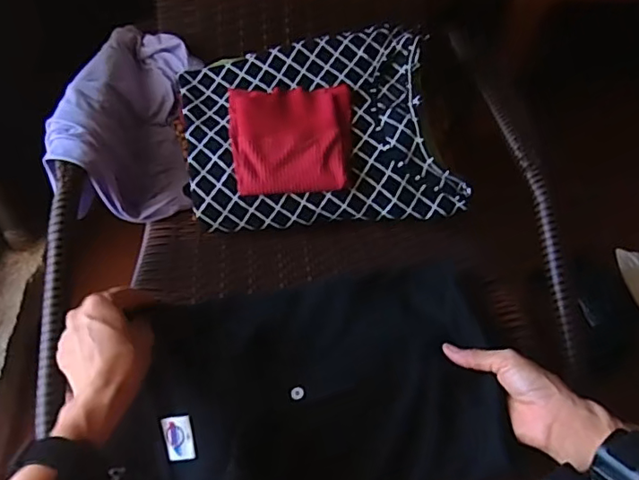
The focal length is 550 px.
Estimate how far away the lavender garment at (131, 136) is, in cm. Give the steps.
Edges: (129, 25), (129, 222)
Actual size ≈ 27.3 cm
Size in the image = 222 − 25 = 197 px
Depth = focal length × actual size ÷ size in the image = 550 × 27.3 ÷ 197 = 76.2 cm
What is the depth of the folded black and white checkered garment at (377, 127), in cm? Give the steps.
Edges: (186, 190), (472, 190)
Actual size ≈ 36.8 cm
Size in the image = 472 − 186 = 286 px
Depth = focal length × actual size ÷ size in the image = 550 × 36.8 ÷ 286 = 70.8 cm
